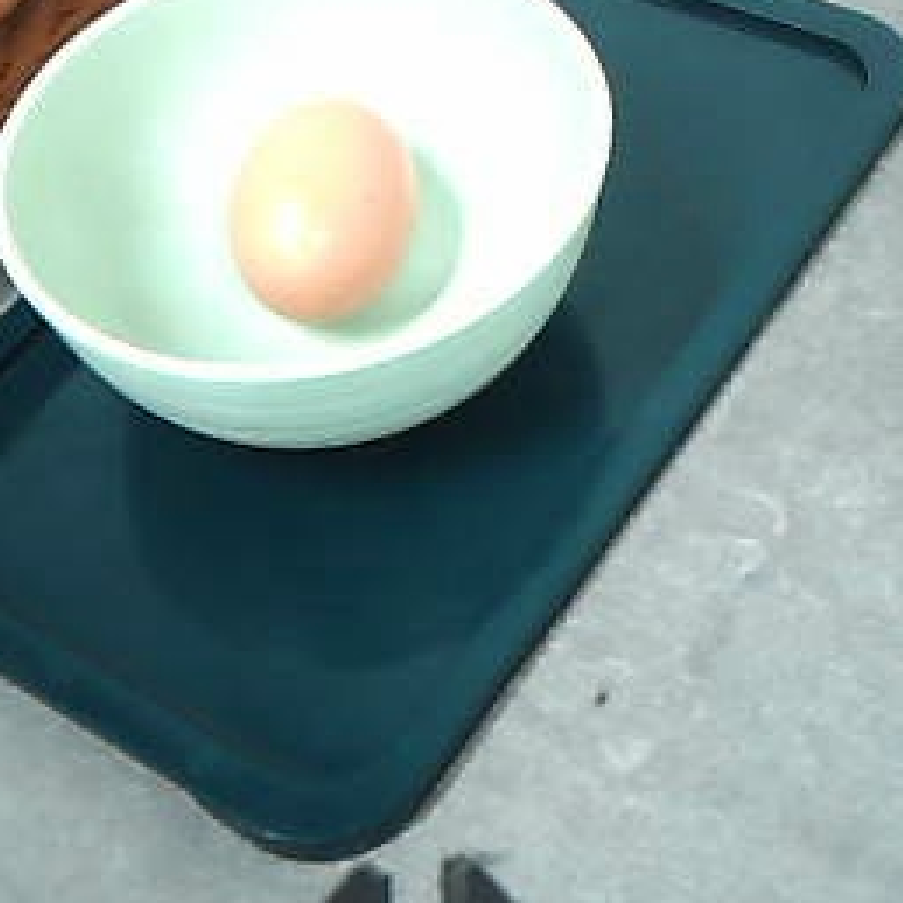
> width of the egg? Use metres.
0.043 metres.
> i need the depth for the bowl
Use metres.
0.371 metres.
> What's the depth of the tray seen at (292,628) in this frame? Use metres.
0.341 metres.
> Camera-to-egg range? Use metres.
0.366 metres.
